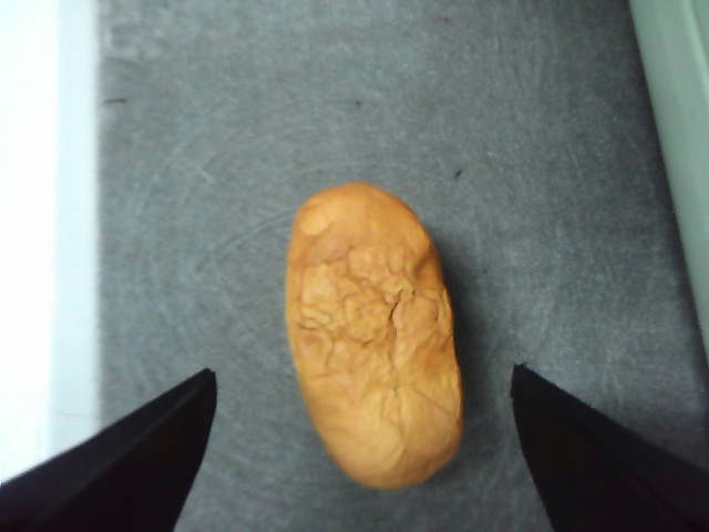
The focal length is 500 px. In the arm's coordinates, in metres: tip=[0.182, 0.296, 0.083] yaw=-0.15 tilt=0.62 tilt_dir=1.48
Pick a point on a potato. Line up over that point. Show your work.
Potato: at (370, 334)
Where the gripper would land: (368, 385)
Offset right in the picture ≈ 0.000 m
Offset up in the picture ≈ 0.014 m
Picture right, in the arm's axes = (cos(yaw), sin(yaw)) = (cos(-0.15), sin(-0.15)) = (0.989, -0.149)
Picture up, in the arm's axes = (-sin(yaw), cos(yaw)) = (0.149, 0.989)
Move = offset right × picture right + offset up × picture up = 0.000 × (0.989, -0.149) + 0.014 × (0.149, 0.989) = (0.002, 0.014) m
Goal = tip + move = (0.182, 0.296) + (0.002, 0.014) = (0.184, 0.310) m
Distance to move = √(0.002² + 0.014²) = 0.014 m
Lined up already (within 0.02 m)? 0.014 < 0.02, so yes
